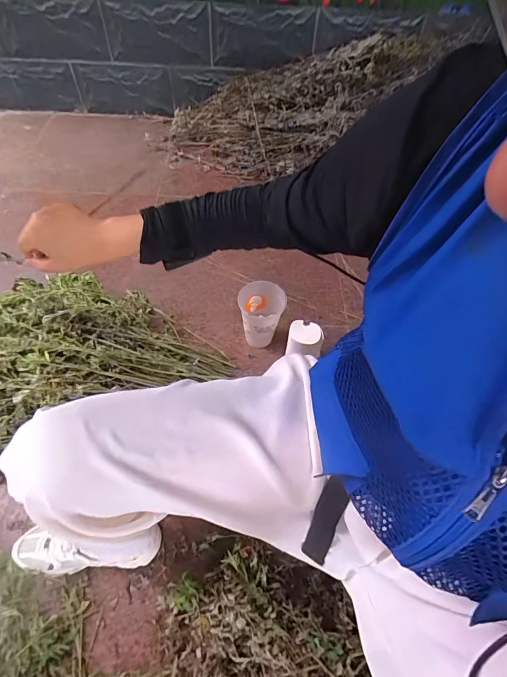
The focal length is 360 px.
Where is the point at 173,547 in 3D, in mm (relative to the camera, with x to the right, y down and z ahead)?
(-154, 402, 692)

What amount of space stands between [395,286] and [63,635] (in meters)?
0.781

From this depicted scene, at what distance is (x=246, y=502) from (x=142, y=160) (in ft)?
4.517

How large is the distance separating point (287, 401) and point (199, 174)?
3.936 ft

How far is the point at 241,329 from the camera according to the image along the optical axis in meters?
0.994

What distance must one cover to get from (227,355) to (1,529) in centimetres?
58.6

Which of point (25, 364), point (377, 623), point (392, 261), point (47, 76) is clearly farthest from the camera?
point (47, 76)

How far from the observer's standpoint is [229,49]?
134.4 cm

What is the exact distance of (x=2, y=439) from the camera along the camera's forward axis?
0.738m

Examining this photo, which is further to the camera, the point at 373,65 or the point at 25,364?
the point at 373,65

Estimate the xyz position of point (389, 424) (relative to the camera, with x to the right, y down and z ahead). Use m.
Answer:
(0.105, 0.066, 0.277)

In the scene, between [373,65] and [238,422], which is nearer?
[238,422]

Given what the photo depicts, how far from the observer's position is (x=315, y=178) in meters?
0.323

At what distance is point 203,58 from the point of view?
140.5cm

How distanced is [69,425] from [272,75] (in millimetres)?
1511

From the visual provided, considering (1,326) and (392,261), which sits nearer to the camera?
(392,261)

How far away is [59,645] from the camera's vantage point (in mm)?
609

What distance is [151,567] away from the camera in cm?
68.0

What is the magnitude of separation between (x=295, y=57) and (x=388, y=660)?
1714 millimetres

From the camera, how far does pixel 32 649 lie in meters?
0.595

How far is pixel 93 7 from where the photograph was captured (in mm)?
1285

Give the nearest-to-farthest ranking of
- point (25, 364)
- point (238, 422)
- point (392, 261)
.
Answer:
1. point (392, 261)
2. point (238, 422)
3. point (25, 364)

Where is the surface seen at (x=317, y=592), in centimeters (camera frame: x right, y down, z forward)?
(10.4, 41.3, 58.8)
